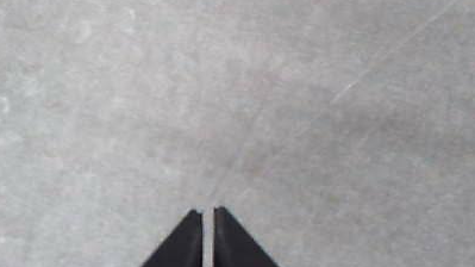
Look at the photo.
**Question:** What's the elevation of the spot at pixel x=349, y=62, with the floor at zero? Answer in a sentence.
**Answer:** Its height is 0.000 m.

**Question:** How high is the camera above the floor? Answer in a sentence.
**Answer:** The camera is at 0.279 m.

